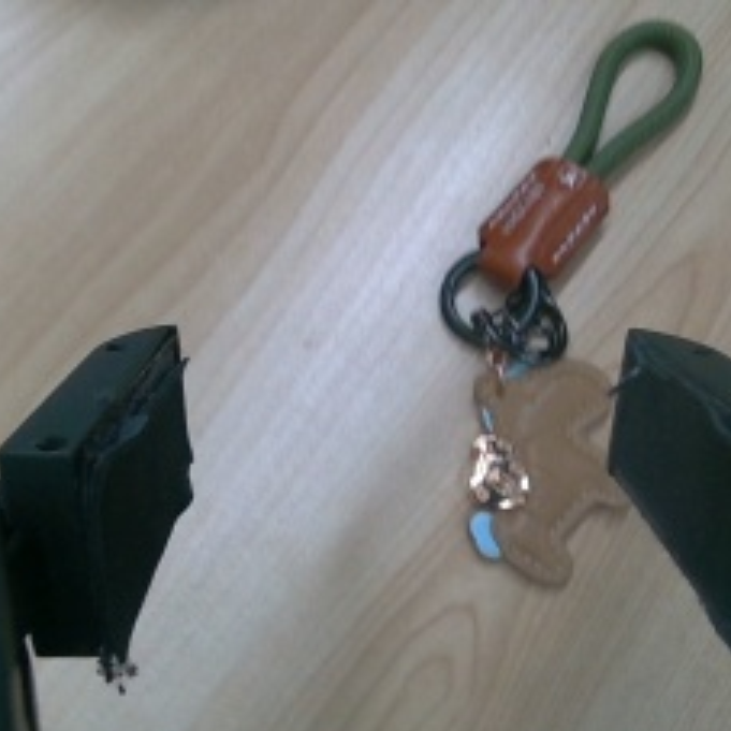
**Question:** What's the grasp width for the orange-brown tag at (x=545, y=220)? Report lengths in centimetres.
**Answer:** 2.3 cm

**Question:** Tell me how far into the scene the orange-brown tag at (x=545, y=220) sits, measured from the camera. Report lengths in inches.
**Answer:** 7.5 in

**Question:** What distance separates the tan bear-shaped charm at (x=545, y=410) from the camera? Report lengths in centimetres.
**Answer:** 18.4 cm

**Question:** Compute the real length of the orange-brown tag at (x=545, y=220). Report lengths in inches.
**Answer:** 1.5 in

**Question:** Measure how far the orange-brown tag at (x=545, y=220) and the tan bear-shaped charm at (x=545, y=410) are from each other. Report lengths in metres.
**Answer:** 0.052 m

